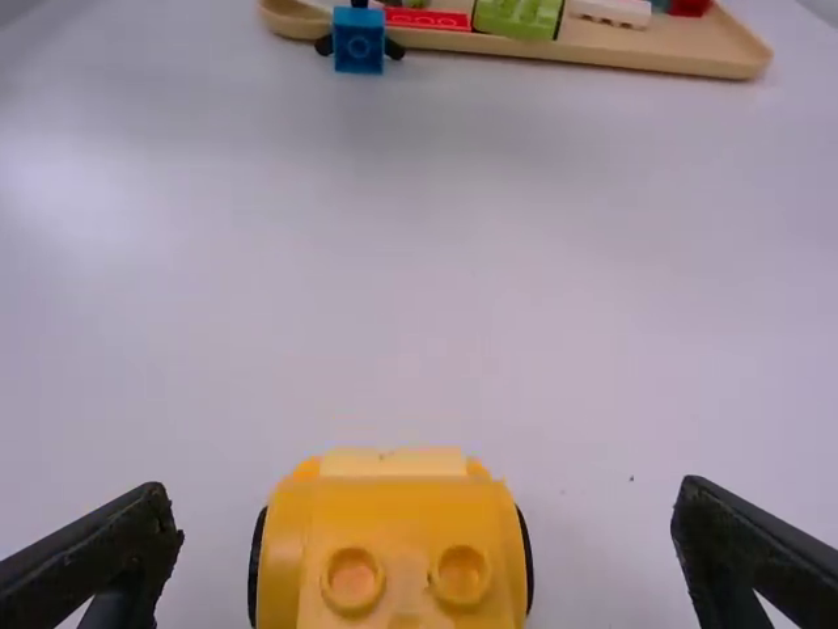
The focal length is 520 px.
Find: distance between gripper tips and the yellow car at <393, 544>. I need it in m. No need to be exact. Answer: 0.01 metres from the fingertips.
